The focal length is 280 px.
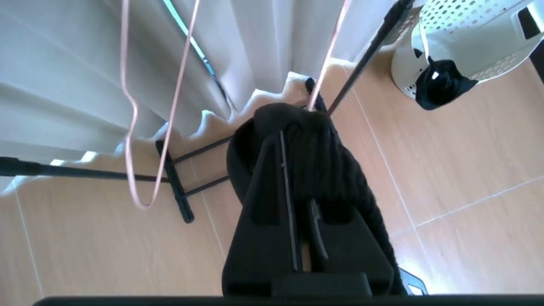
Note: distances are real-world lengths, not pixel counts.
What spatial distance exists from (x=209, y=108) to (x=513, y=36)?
1231 millimetres

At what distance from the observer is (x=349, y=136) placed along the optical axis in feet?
4.235

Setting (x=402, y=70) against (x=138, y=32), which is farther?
(x=402, y=70)

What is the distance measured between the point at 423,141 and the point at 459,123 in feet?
0.624

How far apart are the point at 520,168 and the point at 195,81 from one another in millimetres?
1445

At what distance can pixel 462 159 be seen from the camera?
4.120 feet

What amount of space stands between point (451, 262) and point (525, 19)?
104.7 cm

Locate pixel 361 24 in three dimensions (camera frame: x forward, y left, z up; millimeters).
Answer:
(1017, -341, 471)

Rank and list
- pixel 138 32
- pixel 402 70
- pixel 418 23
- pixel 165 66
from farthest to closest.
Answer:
pixel 402 70 > pixel 418 23 > pixel 165 66 > pixel 138 32

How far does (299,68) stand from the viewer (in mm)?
1240

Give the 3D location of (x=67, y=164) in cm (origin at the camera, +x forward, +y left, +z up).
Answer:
(132.8, 96.3, -5.7)

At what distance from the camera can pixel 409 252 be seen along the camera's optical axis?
1.212 m

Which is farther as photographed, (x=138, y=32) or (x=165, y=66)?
(x=165, y=66)

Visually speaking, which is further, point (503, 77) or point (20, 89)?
point (503, 77)

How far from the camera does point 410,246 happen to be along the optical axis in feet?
3.987

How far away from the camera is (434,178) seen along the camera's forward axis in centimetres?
125.0

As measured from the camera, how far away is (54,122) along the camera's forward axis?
35.81 inches

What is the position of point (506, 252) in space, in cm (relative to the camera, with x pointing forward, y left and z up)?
(119.8, -103.6, -43.4)

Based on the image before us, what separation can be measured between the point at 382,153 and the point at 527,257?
75.9 cm

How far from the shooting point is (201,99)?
3.638ft

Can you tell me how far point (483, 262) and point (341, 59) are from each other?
43.20 inches

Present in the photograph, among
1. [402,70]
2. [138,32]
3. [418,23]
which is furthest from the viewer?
[402,70]

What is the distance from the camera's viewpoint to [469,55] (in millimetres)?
1219
